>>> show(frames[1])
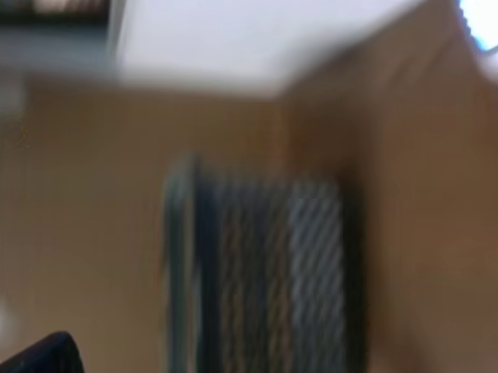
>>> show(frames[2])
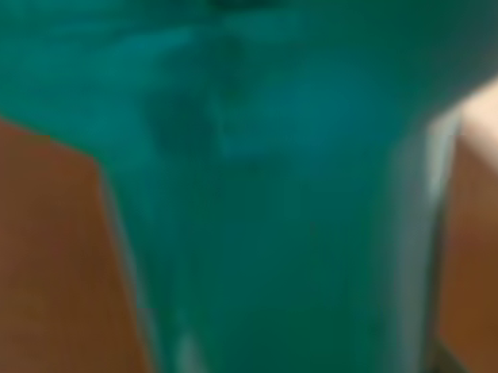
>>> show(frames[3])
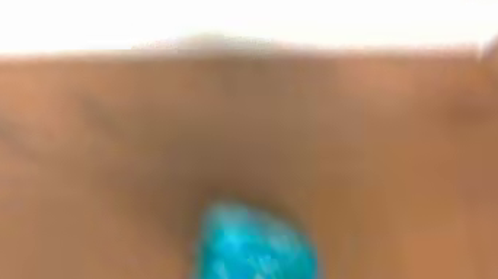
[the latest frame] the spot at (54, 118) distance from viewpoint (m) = 0.34
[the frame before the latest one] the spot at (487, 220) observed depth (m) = 0.42
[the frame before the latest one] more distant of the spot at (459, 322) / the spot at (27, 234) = spot at (459, 322)
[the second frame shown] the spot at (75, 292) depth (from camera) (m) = 0.22
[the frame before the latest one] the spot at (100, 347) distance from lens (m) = 0.23
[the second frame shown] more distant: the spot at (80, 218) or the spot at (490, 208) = spot at (490, 208)
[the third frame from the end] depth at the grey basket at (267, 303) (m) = 0.69
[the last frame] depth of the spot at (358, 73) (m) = 0.46
